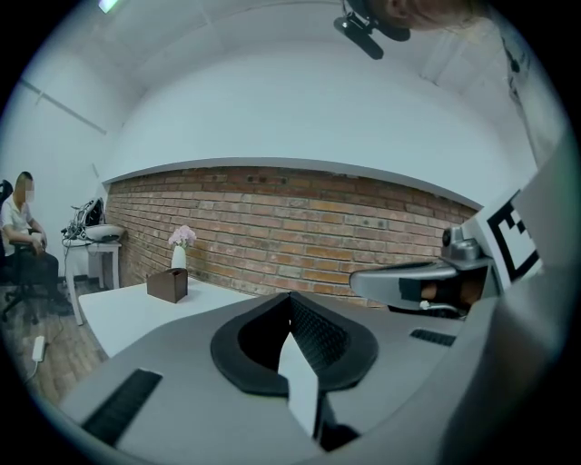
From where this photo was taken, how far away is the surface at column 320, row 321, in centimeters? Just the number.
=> 6.8
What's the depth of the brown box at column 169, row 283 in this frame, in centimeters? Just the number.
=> 40.8
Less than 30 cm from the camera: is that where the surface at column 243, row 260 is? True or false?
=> False
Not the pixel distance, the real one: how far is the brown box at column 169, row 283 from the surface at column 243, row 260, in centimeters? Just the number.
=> 36.1
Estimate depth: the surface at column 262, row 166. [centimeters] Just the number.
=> 71.2
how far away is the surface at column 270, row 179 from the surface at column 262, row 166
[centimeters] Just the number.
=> 9.0
